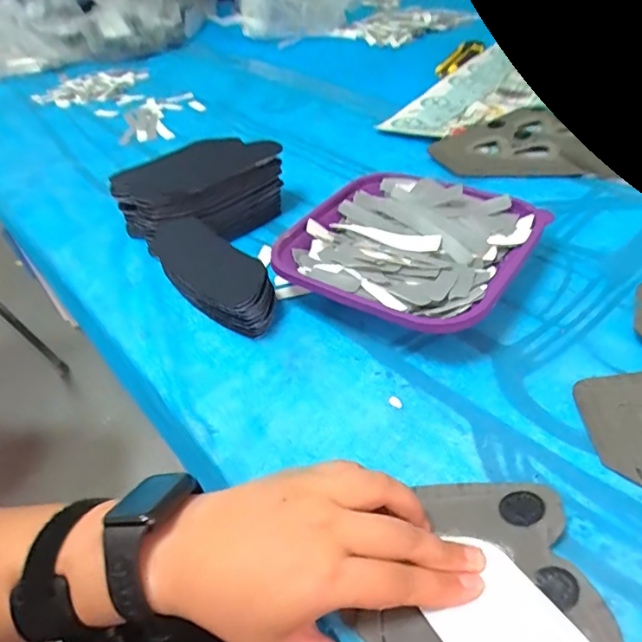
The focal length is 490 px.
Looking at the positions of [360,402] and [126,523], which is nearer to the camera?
[126,523]

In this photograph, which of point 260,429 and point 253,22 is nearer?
point 260,429

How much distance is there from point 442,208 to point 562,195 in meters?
0.166

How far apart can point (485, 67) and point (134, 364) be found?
0.780 metres

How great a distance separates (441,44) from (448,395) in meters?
0.983

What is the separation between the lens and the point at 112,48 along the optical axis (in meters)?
1.116

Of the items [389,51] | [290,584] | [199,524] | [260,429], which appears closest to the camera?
[290,584]

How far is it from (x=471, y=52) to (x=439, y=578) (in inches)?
36.11

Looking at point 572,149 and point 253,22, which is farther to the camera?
point 253,22

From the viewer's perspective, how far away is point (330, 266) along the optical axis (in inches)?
15.39

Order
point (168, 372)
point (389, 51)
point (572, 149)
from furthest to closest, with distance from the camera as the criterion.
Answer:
point (389, 51), point (572, 149), point (168, 372)

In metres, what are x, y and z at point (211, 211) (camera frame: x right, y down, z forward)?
(-0.106, -0.106, 0.470)

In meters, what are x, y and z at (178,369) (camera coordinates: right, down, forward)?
(-0.107, 0.036, 0.367)

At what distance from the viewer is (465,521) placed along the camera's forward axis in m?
0.267

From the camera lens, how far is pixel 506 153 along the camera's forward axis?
58.2 centimetres

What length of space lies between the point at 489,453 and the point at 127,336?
0.294 m

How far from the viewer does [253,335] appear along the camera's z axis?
389 mm

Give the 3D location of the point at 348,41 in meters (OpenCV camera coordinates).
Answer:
(0.061, -0.628, 1.092)

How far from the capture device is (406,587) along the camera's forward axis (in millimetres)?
222

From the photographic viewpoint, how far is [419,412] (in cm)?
32.5

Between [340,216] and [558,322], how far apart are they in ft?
0.706

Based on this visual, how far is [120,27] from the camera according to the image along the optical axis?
1350 mm

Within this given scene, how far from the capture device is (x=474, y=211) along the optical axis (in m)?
0.439
